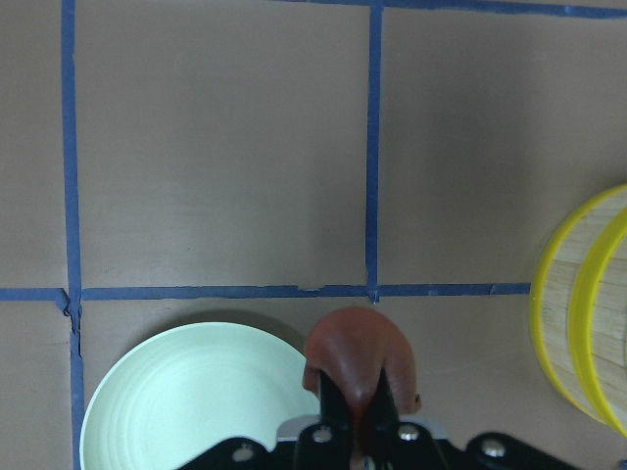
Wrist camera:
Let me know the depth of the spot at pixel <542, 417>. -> About 429 millimeters from the camera.
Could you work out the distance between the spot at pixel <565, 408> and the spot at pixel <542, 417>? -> Straight line: 24 millimeters.
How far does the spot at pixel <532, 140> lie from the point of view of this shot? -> Somewhere near 396 millimeters.
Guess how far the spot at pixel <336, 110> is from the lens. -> Roughly 377 millimeters from the viewpoint.
